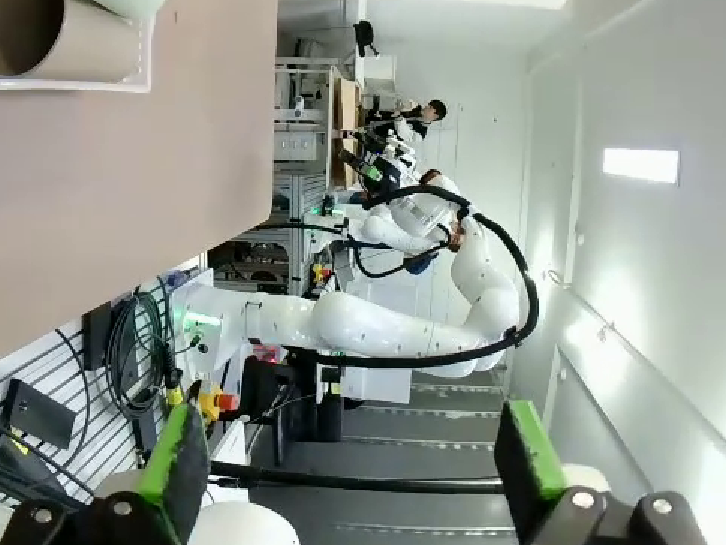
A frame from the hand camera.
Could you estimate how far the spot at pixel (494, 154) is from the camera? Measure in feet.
The spot at pixel (494, 154) sits about 17.7 feet away.

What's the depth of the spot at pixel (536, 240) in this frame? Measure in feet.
Depth: 16.3 feet.

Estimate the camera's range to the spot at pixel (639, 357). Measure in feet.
Estimated at 9.4 feet.

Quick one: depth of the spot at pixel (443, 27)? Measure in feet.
15.7 feet from the camera.

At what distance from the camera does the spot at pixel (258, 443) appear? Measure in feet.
It's roughly 11.4 feet from the lens.

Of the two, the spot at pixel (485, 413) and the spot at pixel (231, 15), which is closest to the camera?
The spot at pixel (231, 15) is closer.

